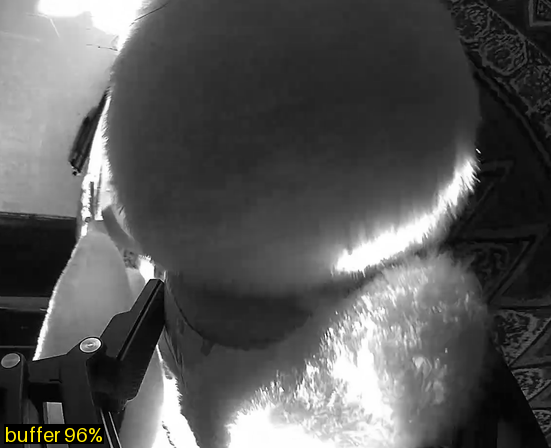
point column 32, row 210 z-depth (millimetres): 808
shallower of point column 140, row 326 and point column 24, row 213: point column 140, row 326
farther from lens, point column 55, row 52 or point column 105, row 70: point column 105, row 70
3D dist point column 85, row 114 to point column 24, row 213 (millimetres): 550
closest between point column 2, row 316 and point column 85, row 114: point column 85, row 114
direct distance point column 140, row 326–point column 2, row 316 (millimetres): 2229
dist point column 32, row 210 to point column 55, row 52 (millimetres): 656
